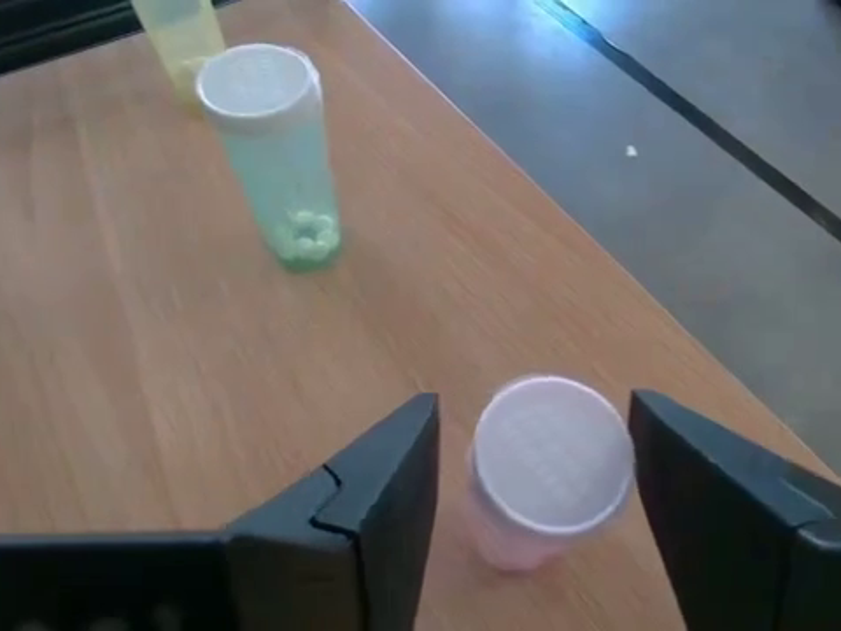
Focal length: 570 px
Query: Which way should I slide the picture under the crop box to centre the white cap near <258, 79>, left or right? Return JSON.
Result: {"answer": "right"}
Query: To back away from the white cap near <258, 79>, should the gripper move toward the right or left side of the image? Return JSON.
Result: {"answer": "right"}
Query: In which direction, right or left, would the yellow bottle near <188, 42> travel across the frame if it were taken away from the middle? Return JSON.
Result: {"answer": "left"}
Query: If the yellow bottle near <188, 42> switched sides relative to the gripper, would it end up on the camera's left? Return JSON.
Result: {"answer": "no"}
